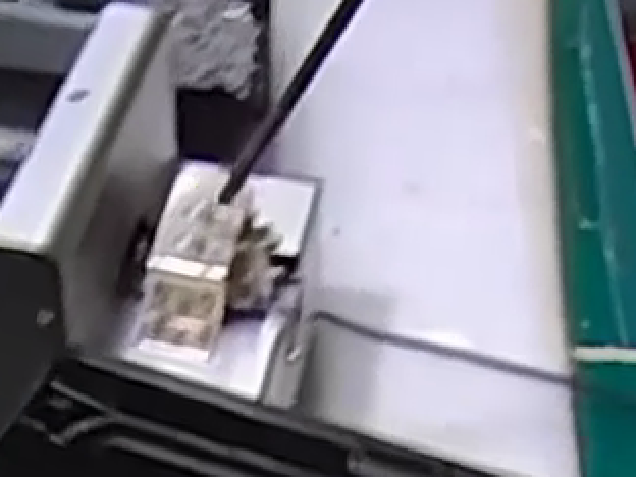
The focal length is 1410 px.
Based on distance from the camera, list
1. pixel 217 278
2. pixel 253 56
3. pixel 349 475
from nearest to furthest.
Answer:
pixel 349 475 < pixel 217 278 < pixel 253 56

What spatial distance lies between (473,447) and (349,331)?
66 mm

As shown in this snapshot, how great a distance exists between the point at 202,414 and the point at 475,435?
217 mm

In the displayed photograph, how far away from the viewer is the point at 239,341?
18.06 inches

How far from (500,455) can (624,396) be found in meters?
0.053

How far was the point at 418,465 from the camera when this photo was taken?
33.3 centimetres

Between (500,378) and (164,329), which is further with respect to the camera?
(500,378)

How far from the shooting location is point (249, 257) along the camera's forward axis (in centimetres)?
47.6

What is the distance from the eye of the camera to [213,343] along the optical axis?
458 mm

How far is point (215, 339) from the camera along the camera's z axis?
0.458 metres

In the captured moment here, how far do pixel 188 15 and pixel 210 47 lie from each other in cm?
2.6

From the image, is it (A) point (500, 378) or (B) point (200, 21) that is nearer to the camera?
(A) point (500, 378)

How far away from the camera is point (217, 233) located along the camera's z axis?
17.83 inches

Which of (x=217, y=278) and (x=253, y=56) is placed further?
(x=253, y=56)

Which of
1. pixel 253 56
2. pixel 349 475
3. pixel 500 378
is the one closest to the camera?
pixel 349 475

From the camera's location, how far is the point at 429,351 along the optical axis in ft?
1.809

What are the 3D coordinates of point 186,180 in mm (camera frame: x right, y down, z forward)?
(-46, -20, 497)

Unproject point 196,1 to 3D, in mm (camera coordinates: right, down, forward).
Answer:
(-57, -111, 660)

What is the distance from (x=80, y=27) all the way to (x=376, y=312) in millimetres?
174

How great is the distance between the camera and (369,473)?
33.2 cm

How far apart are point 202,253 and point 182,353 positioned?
0.033 m

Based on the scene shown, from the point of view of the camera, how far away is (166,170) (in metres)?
0.506

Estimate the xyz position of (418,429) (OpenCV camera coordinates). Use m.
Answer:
(0.039, 0.073, 0.548)
